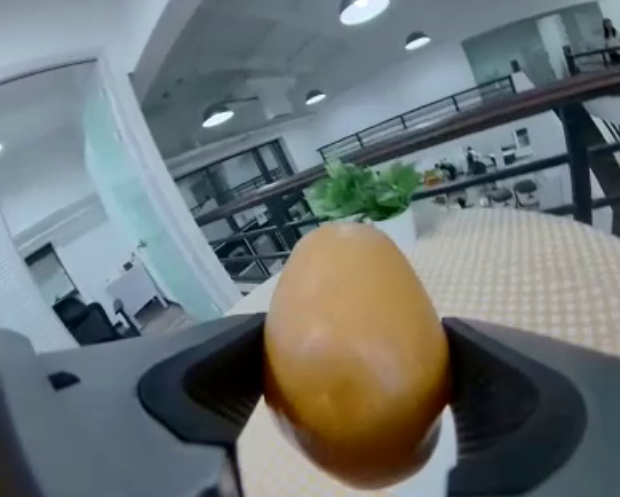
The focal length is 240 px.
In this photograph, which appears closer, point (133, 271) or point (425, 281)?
point (425, 281)

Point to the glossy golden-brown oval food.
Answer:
[358,343]

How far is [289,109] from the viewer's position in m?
4.38

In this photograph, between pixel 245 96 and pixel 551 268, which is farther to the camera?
pixel 245 96

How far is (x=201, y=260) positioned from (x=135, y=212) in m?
0.74

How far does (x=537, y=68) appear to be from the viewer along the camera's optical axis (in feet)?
9.63

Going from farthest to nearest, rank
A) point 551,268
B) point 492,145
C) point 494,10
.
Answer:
point 492,145, point 494,10, point 551,268

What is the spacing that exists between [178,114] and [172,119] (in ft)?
0.55

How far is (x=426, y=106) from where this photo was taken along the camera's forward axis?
4.87 meters

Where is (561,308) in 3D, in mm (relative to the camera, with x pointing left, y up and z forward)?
(-339, -105, 227)

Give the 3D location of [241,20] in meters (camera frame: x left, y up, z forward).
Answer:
(1.271, 3.482, 2.729)

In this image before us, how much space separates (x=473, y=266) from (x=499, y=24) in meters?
6.33

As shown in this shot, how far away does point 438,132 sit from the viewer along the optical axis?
619 millimetres

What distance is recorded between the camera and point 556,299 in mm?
242

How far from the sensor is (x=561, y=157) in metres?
0.46

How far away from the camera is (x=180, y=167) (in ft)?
14.84

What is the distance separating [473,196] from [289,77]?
467.3 centimetres

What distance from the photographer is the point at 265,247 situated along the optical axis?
20.724 ft
